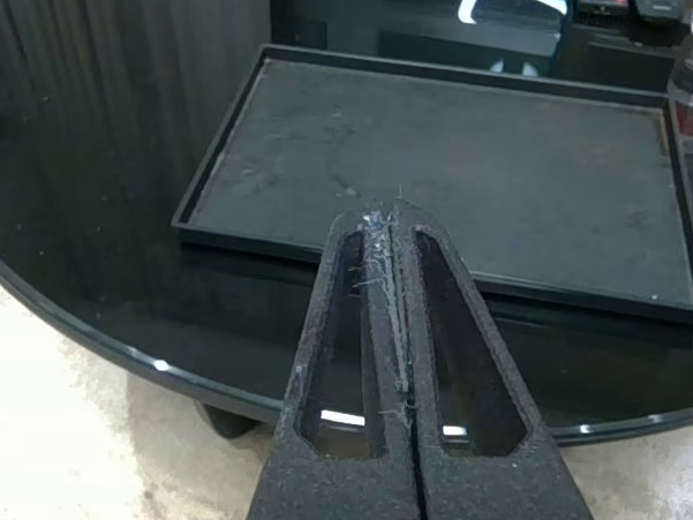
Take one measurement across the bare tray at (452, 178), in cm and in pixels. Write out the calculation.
Real size ≈ 36.7 cm
Edge pixels: (213, 142), (690, 214)
Apparent size = √((690 - 213)² + (214 - 142)²) = 482 px
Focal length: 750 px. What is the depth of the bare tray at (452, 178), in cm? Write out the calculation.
Depth = focal length · real size / apparent size = 750 · 36.7 / 482 = 57.1 cm
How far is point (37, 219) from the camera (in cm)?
53.9
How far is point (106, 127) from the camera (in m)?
0.618
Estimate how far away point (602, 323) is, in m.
0.483
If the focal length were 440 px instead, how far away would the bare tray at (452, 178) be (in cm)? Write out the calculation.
Depth = focal length · real size / apparent size = 440 · 36.7 / 482 = 33.5 cm
